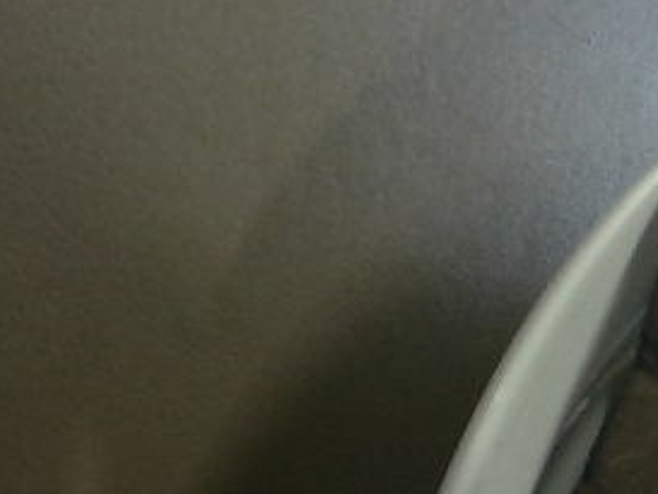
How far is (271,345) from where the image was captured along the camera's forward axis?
155mm

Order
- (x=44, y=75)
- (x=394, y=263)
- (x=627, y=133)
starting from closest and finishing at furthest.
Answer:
(x=44, y=75) < (x=394, y=263) < (x=627, y=133)

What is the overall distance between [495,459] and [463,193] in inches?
1.87

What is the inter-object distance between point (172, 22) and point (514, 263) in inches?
2.80

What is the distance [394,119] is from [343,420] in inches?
1.73

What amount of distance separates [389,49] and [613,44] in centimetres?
5.0

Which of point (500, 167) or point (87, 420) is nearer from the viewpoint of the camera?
point (87, 420)

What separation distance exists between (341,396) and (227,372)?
2.0 centimetres

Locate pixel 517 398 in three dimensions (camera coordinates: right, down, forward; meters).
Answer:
(0.024, 0.019, 0.141)

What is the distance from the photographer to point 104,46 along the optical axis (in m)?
0.135

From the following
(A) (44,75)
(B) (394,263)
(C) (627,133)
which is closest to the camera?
(A) (44,75)

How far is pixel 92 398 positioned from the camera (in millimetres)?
140

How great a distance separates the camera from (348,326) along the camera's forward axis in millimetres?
162

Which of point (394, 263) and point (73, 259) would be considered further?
point (394, 263)

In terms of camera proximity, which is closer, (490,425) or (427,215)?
(490,425)

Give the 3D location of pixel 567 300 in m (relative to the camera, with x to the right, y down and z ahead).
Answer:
(0.031, 0.007, 0.147)

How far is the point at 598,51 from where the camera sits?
187 mm

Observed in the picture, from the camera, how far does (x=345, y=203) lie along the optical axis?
6.25 inches

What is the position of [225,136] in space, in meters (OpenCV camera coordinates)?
(-0.013, -0.014, 0.146)

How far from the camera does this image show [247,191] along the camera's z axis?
0.489 feet

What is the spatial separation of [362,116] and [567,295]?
0.038 m

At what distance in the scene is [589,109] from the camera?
0.187m

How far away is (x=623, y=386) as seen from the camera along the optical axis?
16.2 centimetres
